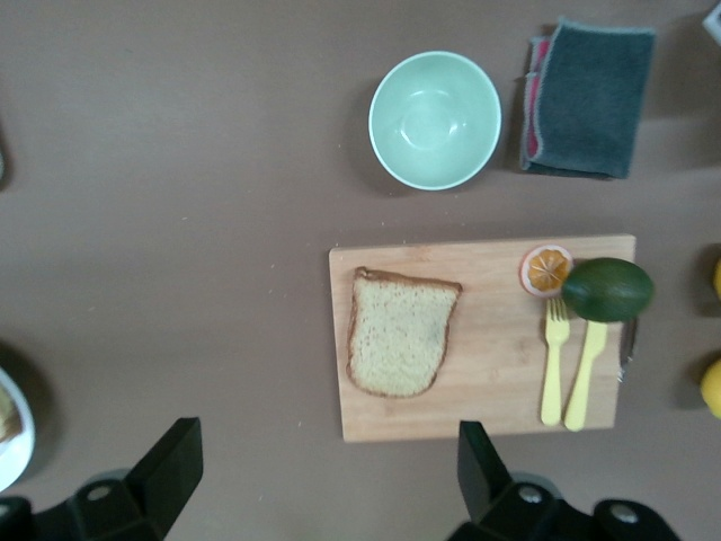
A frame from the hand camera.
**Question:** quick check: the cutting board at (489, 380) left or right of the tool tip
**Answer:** right

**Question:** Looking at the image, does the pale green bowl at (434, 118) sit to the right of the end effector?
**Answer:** yes

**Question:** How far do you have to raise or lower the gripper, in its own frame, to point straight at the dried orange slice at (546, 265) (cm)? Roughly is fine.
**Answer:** 3 centimeters up

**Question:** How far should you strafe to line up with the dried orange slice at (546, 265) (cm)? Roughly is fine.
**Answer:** 21 centimeters to the right

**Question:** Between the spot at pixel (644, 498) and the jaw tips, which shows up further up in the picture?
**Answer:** the jaw tips

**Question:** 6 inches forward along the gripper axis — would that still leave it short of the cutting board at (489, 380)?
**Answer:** yes

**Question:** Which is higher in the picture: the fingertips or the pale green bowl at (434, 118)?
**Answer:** the pale green bowl at (434, 118)

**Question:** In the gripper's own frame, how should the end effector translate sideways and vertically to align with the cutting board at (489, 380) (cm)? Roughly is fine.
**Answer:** 16 centimeters to the right; 11 centimeters down

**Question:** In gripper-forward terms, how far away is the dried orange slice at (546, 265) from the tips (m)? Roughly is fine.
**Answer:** 0.30 meters

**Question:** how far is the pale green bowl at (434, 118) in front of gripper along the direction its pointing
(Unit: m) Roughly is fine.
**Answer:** 0.29 meters

